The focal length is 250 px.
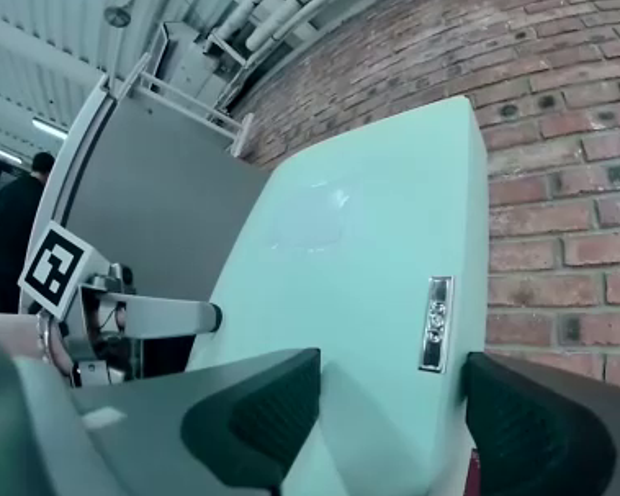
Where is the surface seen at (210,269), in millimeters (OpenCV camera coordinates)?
(-235, 50, 601)

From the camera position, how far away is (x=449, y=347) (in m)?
0.073

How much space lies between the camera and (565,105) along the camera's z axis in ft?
0.780

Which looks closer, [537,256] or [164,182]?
[537,256]

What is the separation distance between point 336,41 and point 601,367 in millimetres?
1456

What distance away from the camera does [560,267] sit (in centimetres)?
23.4

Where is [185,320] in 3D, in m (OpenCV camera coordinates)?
(-0.100, 0.056, 0.197)

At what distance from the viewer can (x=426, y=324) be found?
0.083m

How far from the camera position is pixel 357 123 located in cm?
67.1

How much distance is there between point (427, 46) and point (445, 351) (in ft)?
2.665

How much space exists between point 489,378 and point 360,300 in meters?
0.060

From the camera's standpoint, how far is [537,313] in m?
0.251

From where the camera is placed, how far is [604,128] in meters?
0.183

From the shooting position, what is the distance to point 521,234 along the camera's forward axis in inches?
11.34

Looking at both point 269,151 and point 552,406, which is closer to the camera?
point 552,406

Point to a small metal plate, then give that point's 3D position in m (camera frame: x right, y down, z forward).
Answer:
(435,321), at (0.044, 0.028, 0.081)

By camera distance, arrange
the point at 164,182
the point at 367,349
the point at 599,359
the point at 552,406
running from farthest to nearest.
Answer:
1. the point at 164,182
2. the point at 599,359
3. the point at 367,349
4. the point at 552,406

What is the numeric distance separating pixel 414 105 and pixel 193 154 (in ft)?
1.794
